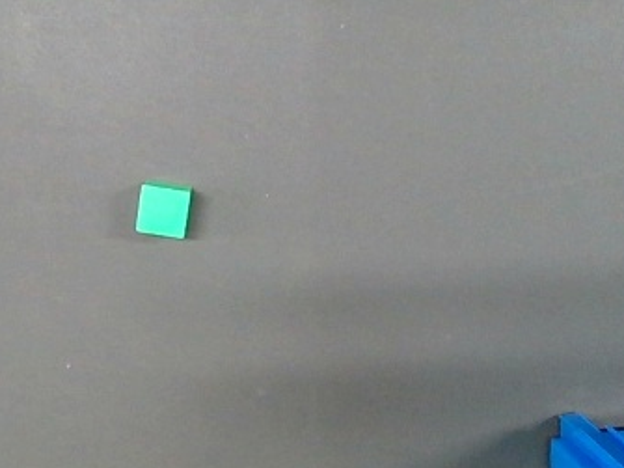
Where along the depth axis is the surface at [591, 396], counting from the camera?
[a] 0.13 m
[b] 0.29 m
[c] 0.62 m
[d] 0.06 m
[c]
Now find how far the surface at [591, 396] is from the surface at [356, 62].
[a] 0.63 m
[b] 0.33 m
[b]
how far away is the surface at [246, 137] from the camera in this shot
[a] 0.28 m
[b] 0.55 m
[b]
